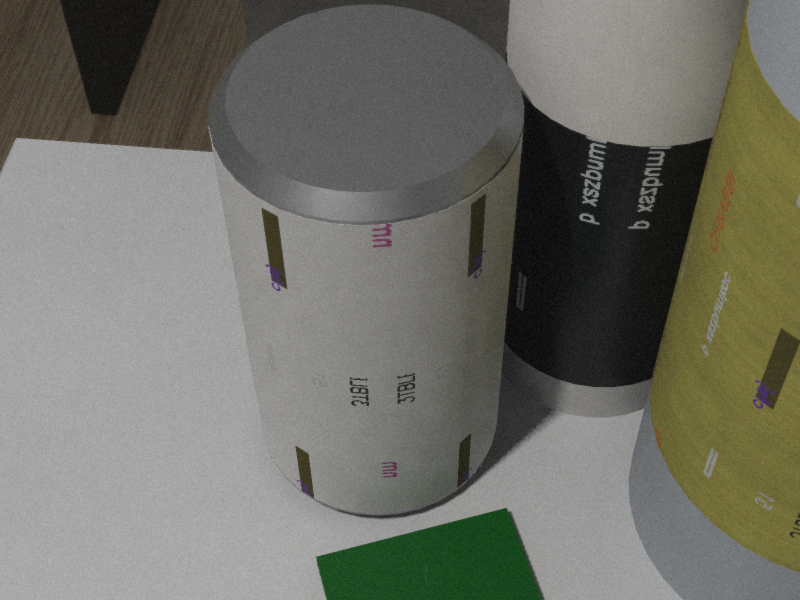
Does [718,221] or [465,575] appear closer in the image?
[718,221]

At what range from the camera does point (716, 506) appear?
0.904ft

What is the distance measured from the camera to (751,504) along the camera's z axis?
26.5 cm

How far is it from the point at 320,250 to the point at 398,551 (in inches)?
4.17

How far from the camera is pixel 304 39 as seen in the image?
264mm

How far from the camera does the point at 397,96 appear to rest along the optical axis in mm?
252

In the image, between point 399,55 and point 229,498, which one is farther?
point 229,498

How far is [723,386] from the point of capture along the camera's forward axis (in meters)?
0.25

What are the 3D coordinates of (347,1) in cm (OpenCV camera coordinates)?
(-3.4, -19.2, 78.5)

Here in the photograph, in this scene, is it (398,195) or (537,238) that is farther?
(537,238)

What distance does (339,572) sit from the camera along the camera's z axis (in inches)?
12.33

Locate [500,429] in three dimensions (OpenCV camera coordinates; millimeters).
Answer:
(28, 37, 345)

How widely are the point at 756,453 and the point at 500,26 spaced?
572 millimetres

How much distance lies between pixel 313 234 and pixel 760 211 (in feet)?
0.28

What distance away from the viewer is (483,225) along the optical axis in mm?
251

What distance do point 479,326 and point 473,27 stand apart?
543 millimetres

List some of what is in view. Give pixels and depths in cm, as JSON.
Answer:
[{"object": "can", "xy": [372, 246], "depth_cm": 24.1}]

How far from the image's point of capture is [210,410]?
13.78 inches
